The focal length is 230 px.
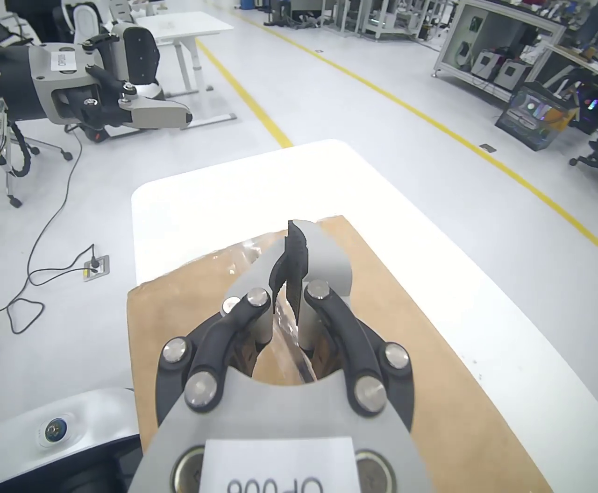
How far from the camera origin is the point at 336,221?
26.0 centimetres

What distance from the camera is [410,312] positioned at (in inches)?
7.83

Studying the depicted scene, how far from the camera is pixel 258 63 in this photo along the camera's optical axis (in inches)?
107.47

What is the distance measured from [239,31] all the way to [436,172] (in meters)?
4.30

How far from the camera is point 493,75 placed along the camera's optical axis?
2.26 meters

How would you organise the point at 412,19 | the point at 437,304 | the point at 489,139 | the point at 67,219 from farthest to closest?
the point at 412,19
the point at 489,139
the point at 67,219
the point at 437,304

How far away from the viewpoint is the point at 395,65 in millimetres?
2914

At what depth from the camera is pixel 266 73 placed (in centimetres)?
254.6

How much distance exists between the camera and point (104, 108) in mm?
170

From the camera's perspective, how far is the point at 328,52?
3.13 metres

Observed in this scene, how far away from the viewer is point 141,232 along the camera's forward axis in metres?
0.45

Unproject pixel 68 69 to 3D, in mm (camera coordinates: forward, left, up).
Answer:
(160, 176, 137)

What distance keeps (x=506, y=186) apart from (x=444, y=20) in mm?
4798

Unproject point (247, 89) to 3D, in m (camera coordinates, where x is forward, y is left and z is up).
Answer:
(2.252, 0.445, 1.565)

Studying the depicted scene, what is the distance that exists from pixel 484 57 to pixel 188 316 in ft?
12.25

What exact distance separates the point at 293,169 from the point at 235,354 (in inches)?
21.55

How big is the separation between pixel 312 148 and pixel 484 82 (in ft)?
10.29

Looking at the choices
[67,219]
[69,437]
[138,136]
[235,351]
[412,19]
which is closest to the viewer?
[235,351]

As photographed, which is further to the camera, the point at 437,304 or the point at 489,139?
the point at 489,139

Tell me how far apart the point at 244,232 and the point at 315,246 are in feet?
1.21

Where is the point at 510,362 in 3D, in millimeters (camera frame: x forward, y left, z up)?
(315, -341, -186)

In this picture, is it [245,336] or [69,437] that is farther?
[69,437]

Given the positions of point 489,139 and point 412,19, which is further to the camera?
point 412,19
